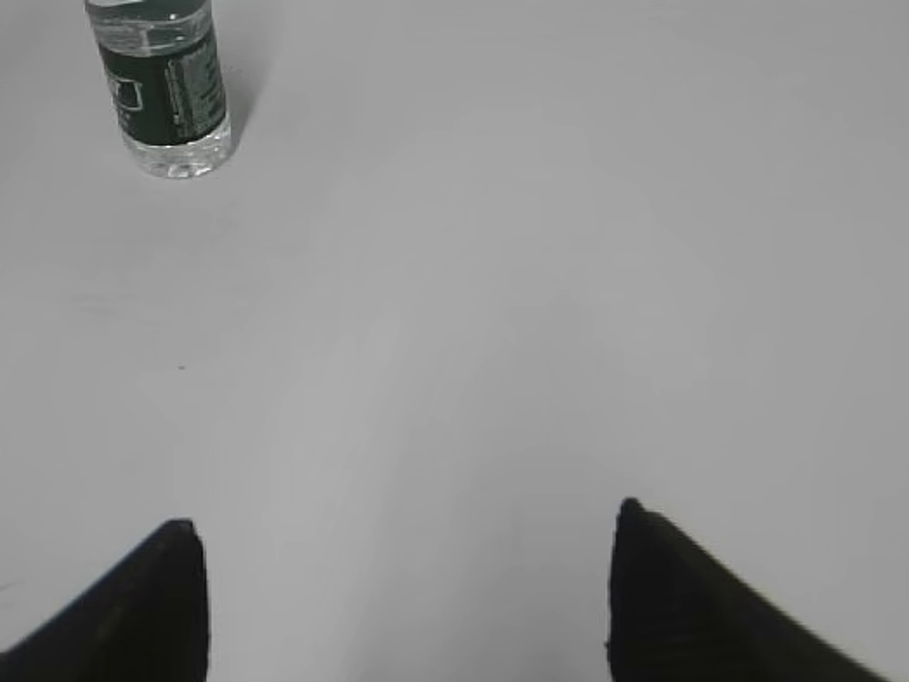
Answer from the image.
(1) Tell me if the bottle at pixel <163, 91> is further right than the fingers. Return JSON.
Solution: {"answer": false}
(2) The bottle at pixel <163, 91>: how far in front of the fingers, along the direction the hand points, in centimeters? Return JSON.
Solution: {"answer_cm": 33.8}
